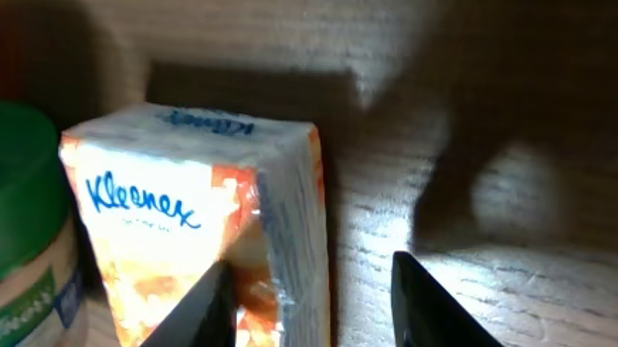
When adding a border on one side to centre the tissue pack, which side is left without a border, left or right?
right

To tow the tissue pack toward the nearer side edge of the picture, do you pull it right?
no

